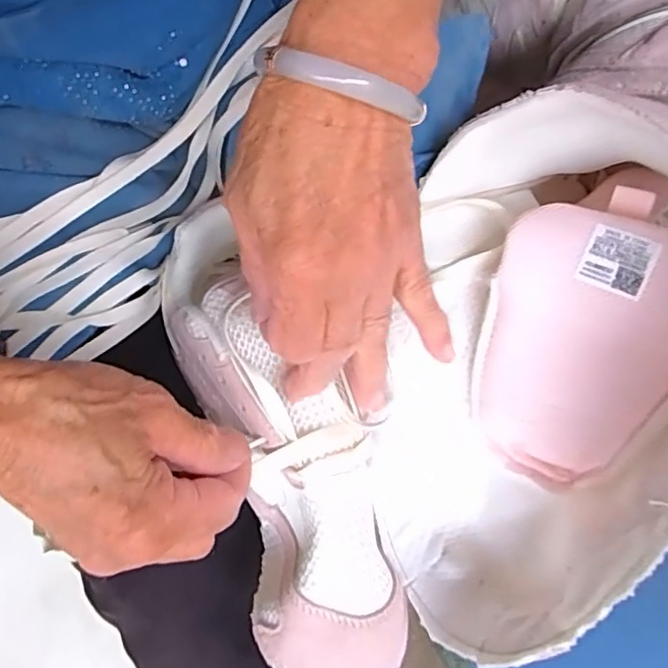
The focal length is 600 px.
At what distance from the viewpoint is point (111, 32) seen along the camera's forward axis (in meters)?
0.259

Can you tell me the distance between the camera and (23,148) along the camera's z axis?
27.4 centimetres

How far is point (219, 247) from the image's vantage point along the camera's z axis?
0.392 m

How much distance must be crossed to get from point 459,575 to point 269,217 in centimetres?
18.7

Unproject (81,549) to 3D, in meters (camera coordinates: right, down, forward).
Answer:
(-0.093, 0.077, 0.223)

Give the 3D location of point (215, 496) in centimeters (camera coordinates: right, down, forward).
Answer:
(-4.9, 6.3, 24.8)

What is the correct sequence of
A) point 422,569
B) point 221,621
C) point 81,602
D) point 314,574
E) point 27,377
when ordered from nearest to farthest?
point 27,377
point 314,574
point 422,569
point 221,621
point 81,602

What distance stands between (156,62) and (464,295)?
19.7 centimetres

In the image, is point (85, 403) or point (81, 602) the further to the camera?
point (81, 602)

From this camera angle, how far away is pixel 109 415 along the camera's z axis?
0.699 feet

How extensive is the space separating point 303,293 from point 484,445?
12.8 centimetres

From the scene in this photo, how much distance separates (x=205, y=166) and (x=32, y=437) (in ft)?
0.673

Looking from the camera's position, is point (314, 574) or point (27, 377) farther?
point (314, 574)

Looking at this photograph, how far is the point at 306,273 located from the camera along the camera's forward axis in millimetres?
209

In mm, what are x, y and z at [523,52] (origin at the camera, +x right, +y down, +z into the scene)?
(141, -213, 439)

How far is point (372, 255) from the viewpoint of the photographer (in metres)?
0.217

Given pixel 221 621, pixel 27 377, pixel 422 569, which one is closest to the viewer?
pixel 27 377

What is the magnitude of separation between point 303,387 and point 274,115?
4.74 inches

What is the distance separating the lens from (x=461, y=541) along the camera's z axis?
0.301m

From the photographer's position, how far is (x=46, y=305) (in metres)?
0.281

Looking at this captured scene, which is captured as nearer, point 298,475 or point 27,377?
point 27,377

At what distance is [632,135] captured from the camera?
0.267 metres

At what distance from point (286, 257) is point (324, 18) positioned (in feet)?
0.270
